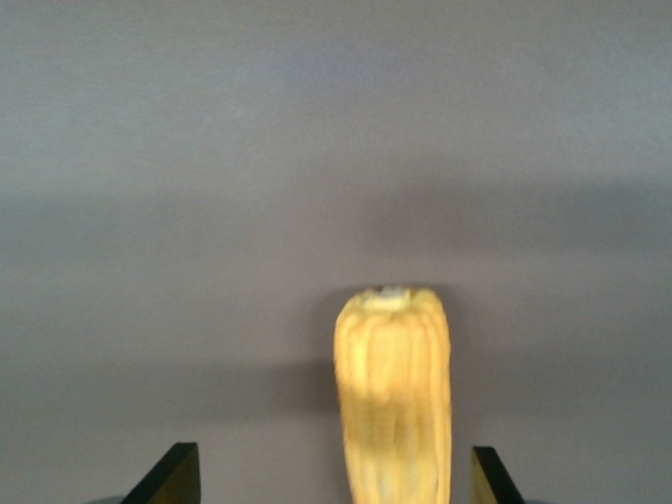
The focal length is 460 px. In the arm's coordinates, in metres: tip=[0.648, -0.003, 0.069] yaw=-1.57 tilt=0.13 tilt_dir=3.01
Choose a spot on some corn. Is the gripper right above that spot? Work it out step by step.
Corn: at (392, 331)
Spot straight below the gripper: (344, 413)
Offset right in the picture ≈ 0.020 m
Offset up in the picture ≈ 0.038 m
Picture right, in the arm's axes = (cos(yaw), sin(yaw)) = (cos(-1.57), sin(-1.57)) = (0.001, -1.000)
Picture up, in the arm's axes = (-sin(yaw), cos(yaw)) = (1.000, 0.001)
Move = offset right * picture right + offset up * picture up = 0.020 * (0.001, -1.000) + 0.038 * (1.000, 0.001) = (0.038, -0.020) m
Target = tip + move = (0.648, -0.003) + (0.038, -0.020) = (0.686, -0.023) m
Length of the move = sqrt(0.038^2 + (-0.020)^2) = 0.043 m
Lined up (within 0.02 m)? 0.043 >= 0.02, so no
